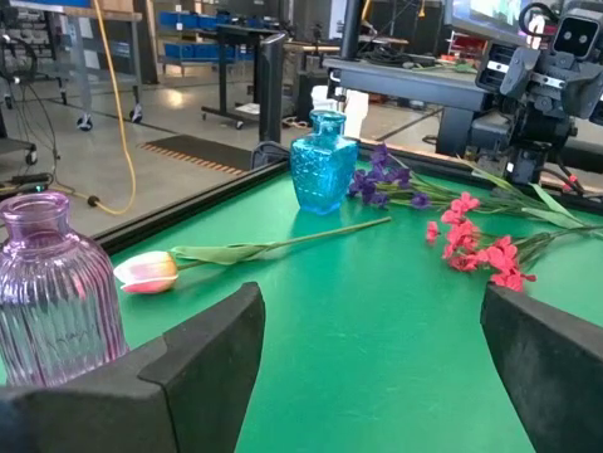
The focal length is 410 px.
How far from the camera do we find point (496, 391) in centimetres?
27.7

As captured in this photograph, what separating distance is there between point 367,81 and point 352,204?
605mm

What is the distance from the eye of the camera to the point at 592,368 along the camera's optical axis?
0.204ft

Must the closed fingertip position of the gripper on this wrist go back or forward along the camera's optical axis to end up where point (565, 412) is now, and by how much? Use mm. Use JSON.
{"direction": "back", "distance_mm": 39}

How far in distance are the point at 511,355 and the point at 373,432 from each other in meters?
0.188

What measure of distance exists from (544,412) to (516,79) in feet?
1.565

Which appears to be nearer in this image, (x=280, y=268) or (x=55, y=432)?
(x=55, y=432)

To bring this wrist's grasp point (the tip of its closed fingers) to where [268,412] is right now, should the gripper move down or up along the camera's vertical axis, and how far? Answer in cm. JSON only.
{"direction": "down", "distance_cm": 9.7}

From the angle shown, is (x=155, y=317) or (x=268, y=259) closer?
(x=155, y=317)

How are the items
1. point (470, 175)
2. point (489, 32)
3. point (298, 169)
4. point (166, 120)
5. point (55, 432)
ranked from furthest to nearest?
point (166, 120), point (489, 32), point (470, 175), point (298, 169), point (55, 432)

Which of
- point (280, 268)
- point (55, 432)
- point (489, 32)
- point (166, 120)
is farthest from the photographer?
point (166, 120)

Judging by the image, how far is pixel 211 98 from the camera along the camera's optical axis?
512.9 cm

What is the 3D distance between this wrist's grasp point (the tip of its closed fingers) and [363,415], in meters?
0.181

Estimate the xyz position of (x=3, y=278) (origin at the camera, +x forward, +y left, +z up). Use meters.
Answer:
(0.214, 0.146, -0.026)

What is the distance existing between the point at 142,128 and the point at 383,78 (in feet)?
11.328

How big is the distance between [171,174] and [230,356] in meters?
3.087

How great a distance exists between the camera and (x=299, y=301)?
0.365 metres

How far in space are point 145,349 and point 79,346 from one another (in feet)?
0.636

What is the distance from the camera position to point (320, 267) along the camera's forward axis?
16.45 inches

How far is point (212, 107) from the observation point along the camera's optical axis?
4.775 m

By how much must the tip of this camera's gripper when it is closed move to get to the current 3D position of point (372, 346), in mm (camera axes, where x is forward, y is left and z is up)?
(208, -36, -74)

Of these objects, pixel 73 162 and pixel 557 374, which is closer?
pixel 557 374

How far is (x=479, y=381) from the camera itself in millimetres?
287

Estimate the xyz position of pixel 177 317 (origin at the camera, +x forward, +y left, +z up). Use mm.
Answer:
(337, 99, -73)

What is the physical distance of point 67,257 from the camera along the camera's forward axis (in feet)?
0.738

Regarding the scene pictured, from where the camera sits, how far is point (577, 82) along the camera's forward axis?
416 millimetres

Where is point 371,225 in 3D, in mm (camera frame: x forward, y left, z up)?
(514, -90, 1)
